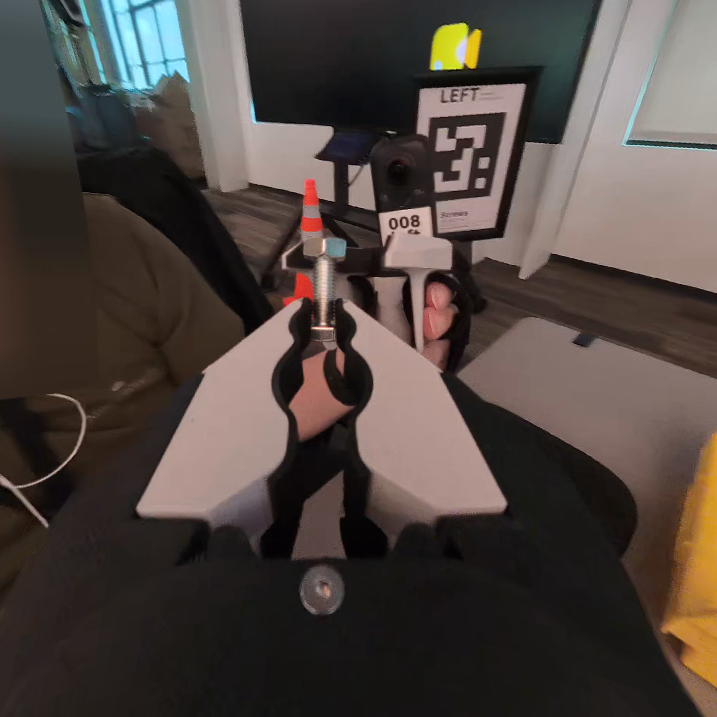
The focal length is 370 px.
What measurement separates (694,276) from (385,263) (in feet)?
9.269

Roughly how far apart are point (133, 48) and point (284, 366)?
6391mm

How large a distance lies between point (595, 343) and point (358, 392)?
1.953 ft

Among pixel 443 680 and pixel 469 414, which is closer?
pixel 443 680

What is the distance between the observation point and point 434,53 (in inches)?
47.58

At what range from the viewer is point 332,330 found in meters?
0.135

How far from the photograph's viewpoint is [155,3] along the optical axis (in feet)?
12.179

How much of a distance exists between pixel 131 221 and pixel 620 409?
0.577 meters

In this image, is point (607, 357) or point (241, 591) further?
point (607, 357)

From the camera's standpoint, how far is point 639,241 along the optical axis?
230.4 cm

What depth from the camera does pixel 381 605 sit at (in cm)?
5.2

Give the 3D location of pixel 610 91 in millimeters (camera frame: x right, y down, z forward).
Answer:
(1388, -1499, 2082)

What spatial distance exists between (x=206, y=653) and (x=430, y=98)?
770 millimetres

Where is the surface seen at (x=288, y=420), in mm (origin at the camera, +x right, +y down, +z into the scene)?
(-16, 13, 81)

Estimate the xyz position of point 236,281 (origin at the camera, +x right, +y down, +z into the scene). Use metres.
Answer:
(-0.225, -0.143, 0.646)

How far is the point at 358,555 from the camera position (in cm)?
32.6

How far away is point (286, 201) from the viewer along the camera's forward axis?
3.967 metres

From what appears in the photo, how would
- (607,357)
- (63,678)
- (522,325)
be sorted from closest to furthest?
(63,678) < (607,357) < (522,325)

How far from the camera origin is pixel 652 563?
1.097 ft

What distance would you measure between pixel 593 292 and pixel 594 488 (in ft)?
7.632

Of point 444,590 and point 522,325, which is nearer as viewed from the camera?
point 444,590

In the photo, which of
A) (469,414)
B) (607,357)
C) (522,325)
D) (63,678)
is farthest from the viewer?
(522,325)

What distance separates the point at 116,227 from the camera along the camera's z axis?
0.312 meters
